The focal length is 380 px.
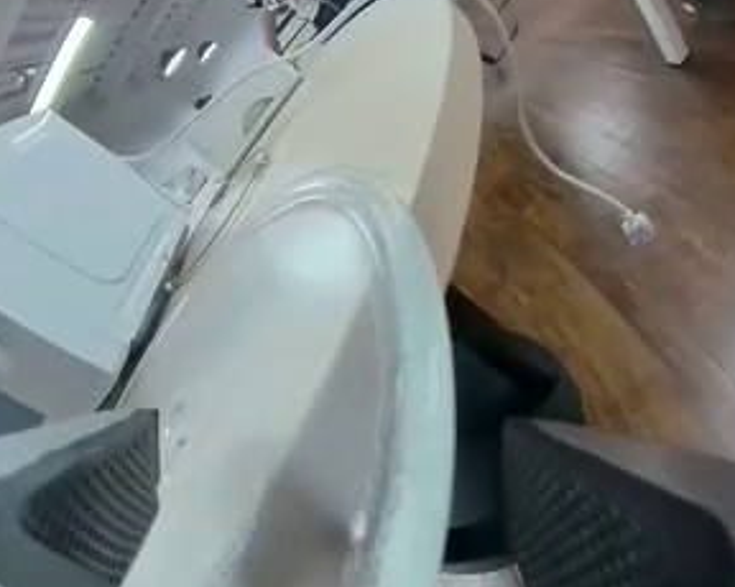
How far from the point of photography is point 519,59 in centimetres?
142.1

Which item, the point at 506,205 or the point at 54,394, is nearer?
the point at 54,394

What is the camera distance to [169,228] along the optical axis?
38.8cm

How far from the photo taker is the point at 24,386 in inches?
8.75

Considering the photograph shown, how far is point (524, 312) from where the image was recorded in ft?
3.07

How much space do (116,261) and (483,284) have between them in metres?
0.96

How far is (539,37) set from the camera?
1.37m

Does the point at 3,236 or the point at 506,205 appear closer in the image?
the point at 3,236

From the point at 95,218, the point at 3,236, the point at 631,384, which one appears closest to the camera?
the point at 3,236

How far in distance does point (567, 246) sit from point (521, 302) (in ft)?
0.60

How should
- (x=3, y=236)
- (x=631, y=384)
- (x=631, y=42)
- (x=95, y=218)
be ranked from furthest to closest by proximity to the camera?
(x=631, y=42) > (x=631, y=384) > (x=95, y=218) > (x=3, y=236)

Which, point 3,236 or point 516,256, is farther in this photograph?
point 516,256

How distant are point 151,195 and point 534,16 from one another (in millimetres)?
1891

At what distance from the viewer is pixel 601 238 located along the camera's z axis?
85.1 centimetres

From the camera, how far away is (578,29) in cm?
118.8

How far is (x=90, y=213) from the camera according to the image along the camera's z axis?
30.5 cm

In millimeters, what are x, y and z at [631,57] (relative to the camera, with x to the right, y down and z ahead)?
(843, -694, 945)

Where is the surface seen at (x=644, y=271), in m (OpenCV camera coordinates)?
(0.586, -0.030, 0.737)

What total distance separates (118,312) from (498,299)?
0.93 metres

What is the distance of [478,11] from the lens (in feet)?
6.42

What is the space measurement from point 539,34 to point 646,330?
1377 millimetres

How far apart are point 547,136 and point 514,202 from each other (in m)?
0.26

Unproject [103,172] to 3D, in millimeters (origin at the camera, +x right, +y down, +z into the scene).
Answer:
(-294, -129, 355)
